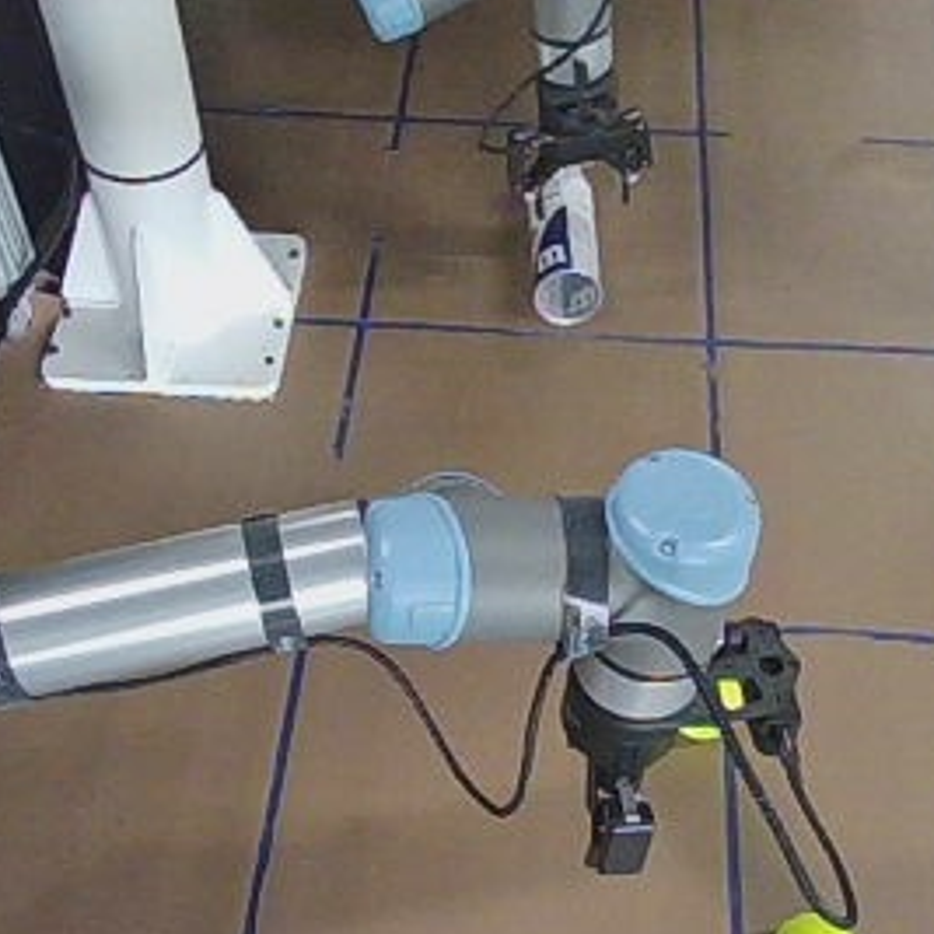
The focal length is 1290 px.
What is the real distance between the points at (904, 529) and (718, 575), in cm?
75.6
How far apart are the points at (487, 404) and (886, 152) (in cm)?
68.4
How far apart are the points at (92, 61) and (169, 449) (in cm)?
37.6
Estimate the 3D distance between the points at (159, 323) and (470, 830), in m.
0.655
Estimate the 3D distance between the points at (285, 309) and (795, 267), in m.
0.606
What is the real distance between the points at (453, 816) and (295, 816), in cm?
13.6
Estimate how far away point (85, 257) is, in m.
1.428
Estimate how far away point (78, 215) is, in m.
1.380
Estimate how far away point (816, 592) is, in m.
1.262
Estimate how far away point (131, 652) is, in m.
0.743
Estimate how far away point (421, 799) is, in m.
1.125
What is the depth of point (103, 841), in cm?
110.5
